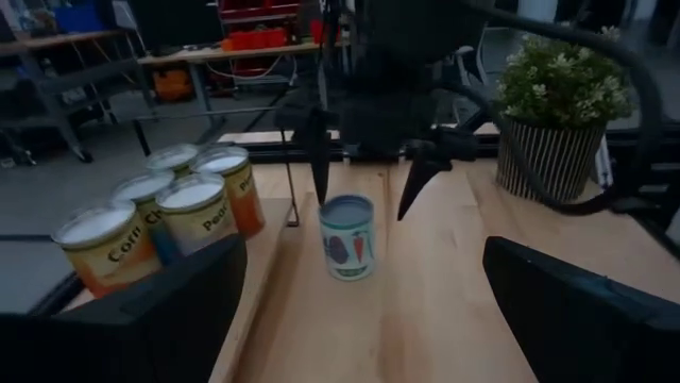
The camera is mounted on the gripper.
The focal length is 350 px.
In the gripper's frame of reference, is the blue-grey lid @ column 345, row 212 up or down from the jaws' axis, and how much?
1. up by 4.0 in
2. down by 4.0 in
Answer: 2. down by 4.0 in
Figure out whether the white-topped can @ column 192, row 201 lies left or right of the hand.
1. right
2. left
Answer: 2. left
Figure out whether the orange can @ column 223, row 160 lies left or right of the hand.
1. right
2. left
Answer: 2. left
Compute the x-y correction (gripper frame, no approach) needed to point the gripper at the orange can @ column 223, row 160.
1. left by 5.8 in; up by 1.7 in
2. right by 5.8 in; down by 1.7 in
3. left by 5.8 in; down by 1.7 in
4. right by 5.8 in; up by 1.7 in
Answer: 3. left by 5.8 in; down by 1.7 in
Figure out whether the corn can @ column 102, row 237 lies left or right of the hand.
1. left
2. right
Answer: 1. left
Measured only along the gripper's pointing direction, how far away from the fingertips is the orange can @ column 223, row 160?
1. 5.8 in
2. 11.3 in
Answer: 2. 11.3 in
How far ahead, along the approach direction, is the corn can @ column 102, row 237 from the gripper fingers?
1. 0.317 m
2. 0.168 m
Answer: 2. 0.168 m
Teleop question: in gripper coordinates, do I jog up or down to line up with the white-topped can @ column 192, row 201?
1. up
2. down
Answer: 2. down
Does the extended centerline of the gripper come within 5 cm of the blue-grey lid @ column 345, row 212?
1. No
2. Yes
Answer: 1. No
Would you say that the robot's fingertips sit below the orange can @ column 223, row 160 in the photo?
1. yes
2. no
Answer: 1. yes
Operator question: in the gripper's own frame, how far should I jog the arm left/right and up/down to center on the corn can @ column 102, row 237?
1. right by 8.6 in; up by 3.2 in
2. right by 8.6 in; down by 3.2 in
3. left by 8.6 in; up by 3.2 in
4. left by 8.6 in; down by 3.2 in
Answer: 4. left by 8.6 in; down by 3.2 in
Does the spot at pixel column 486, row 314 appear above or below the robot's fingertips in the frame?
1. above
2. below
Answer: 2. below
